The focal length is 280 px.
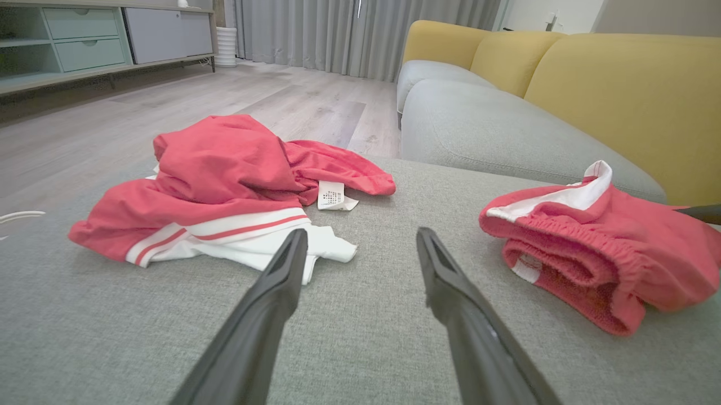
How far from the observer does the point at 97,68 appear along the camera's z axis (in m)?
1.439

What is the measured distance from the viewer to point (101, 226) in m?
0.176

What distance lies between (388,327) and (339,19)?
12.035 ft

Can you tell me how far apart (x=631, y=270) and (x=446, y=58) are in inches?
106.76

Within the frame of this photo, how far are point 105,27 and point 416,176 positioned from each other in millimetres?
2072

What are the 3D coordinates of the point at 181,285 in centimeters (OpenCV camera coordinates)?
(-11.6, 4.6, 17.5)

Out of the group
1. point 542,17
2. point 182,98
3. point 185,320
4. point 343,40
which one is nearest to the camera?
point 185,320

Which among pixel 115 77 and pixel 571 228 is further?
pixel 115 77

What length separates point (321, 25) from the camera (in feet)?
10.135

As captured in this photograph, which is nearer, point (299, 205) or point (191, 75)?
point (299, 205)

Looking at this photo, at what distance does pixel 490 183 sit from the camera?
366 millimetres

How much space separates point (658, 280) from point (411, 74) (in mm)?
1832

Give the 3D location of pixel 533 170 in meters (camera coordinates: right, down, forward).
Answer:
(0.358, -0.092, 0.563)

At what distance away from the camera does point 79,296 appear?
16.2cm

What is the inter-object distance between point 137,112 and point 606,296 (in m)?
1.955

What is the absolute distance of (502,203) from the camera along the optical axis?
0.739ft

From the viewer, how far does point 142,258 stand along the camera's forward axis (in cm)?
18.0

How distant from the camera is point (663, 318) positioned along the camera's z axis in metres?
0.193

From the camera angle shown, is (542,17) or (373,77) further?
(373,77)

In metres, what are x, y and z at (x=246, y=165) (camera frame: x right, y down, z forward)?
(-0.085, -0.037, 0.204)

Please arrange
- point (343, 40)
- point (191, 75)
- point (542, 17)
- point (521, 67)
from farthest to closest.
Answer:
1. point (343, 40)
2. point (191, 75)
3. point (542, 17)
4. point (521, 67)

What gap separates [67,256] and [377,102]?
233.9 centimetres

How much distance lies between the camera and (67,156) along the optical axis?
0.998 meters
